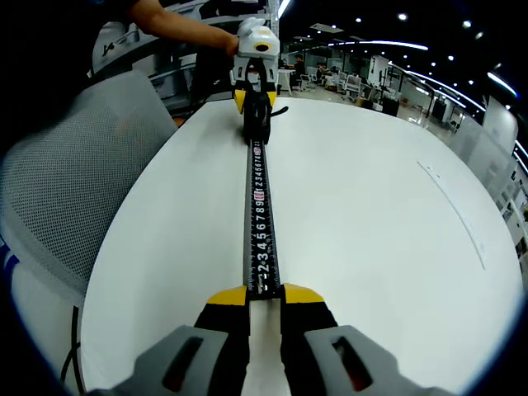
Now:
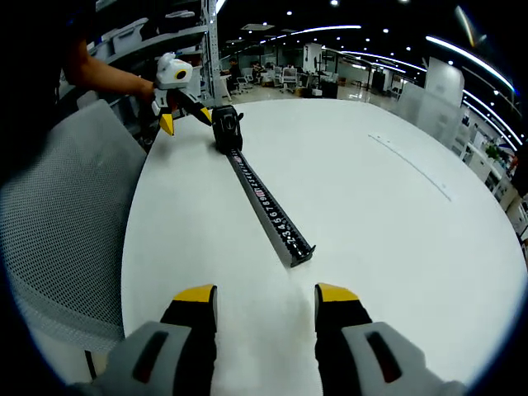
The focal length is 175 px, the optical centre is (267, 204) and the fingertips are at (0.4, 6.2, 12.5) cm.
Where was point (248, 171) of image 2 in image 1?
[262, 166]
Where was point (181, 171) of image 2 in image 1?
[200, 152]
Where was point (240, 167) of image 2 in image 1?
[254, 161]
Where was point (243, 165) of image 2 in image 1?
[260, 159]
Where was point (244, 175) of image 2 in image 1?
[253, 170]
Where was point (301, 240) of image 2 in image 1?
[273, 257]
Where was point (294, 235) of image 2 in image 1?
[269, 250]
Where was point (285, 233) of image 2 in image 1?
[262, 246]
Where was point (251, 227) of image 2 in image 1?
[236, 231]
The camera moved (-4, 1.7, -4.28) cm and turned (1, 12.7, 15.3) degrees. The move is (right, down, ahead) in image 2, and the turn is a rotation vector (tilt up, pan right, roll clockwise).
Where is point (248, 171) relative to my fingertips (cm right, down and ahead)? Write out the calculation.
Match in image 1: (262, 166)
Lens distortion: small
With the camera's turn undone = (262, 166) rotated by (-1, -12.7, -15.3) degrees = (213, 176)
Disparity in x = 213 − 248 = -35 px
Pixels from centre = 213 − 267 = -54 px
Depth = (focal length × move right − pixels from centre × move ahead) / disparity = (175 × (-4) − (-54) × (-4.28)) / (-35) = (-700 − 231.12) / (-35) = -931.12 / (-35) = 26.6 cm
Right of the camera = (x − centre x) × depth / focal length = (248 − 267) × 26.6 / 175 = -2.9 cm
Down from the camera = (y − centre y) × depth / focal length = (171 − 204) × 26.6 / 175 = -5.0 cm
Offset = (right, down, depth) − fingertips = (-2.9, -5.0, 26.6) − (0.4, 6.2, 12.5) = (-3.3, -11.2, 14.1) cm
Would the fingertips close on that exact spot? no
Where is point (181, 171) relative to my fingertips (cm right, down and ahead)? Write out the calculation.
Match in image 1: (200, 152)
Lens distortion: small
With the camera's turn undone = (200, 152) rotated by (-1, -12.7, -15.3) degrees = (138, 176)
Disparity in x = 138 − 181 = -43 px
Pixels from centre = 138 − 267 = -129 px
Depth = (focal length × move right − pixels from centre × move ahead) / disparity = (175 × (-4) − (-129) × (-4.28)) / (-43) = (-700 − 552.12) / (-43) = -1252.12 / (-43) = 29.1 cm
Right of the camera ≈ -15.7 cm
Down from the camera ≈ -6.1 cm
Offset = (right, down, depth) − fingertips = (-15.7, -6.1, 29.1) − (0.4, 6.2, 12.5) = (-16.1, -12.3, 16.6) cm
Would the fingertips close on that exact spot? no
